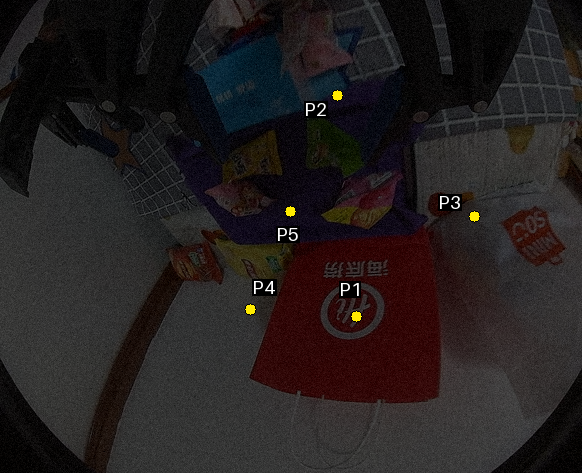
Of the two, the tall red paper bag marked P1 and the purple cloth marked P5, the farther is the purple cloth.
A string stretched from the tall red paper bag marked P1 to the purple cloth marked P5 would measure 8 inches.
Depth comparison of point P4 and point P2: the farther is point P4.
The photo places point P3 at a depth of 10 inches.
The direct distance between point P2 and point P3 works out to 10 inches.
